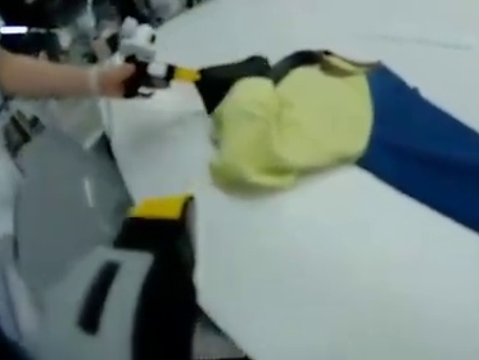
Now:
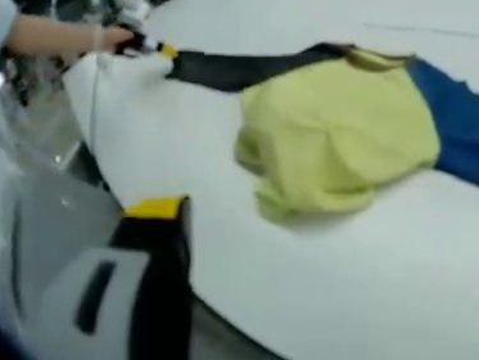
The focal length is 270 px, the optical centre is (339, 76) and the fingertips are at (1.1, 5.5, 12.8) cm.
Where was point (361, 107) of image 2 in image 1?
[314, 106]
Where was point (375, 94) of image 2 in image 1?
[330, 96]
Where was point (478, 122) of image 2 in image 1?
[416, 128]
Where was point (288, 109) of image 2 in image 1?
[247, 100]
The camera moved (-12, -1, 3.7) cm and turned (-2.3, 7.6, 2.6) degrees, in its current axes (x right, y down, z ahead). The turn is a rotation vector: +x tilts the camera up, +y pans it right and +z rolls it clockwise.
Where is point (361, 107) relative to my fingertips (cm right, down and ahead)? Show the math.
Same point in image 1: (314, 106)
Lens distortion: small
With the camera's turn undone = (314, 106) rotated by (2.3, -7.6, -2.6) degrees = (279, 98)
Shift in x = 279 - 361 = -82 px
Pixels from centre = 279 - 339 = -60 px
Depth = (focal length · move right - pixels from centre · move ahead) / shift = (270 · (-12) - (-60) · 3.7) / (-82) = (-3240 - (-222)) / (-82) = -3018 / (-82) = 36.8 cm
Right of the camera = (x - centre x) · depth / focal length = (361 - 339) · 36.8 / 270 = 3.0 cm
Down from the camera = (y - centre y) · depth / focal length = (107 - 76) · 36.8 / 270 = 4.2 cm
From the fingertips = (right, down, depth) - fingertips = (3.0, 4.2, 36.8) - (1.1, 5.5, 12.8) = (1.9, -1.3, 24.0) cm
Between the fingers? no
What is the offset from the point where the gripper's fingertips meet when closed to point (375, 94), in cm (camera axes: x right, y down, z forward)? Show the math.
Same point in image 1: (330, 96)
Lens distortion: small
With the camera's turn undone = (330, 96) rotated by (2.3, -7.6, -2.6) degrees = (295, 87)
Shift in x = 295 - 375 = -80 px
Pixels from centre = 295 - 339 = -44 px
Depth = (focal length · move right - pixels from centre · move ahead) / shift = (270 · (-12) - (-44) · 3.7) / (-80) = (-3240 - (-162.8)) / (-80) = -3077.2 / (-80) = 38.5 cm
Right of the camera = (x - centre x) · depth / focal length = (375 - 339) · 38.5 / 270 = 5.1 cm
Down from the camera = (y - centre y) · depth / focal length = (94 - 76) · 38.5 / 270 = 2.6 cm
From the fingertips = (right, down, depth) - fingertips = (5.1, 2.6, 38.5) - (1.1, 5.5, 12.8) = (4.0, -2.9, 25.7) cm
Between the fingers? no
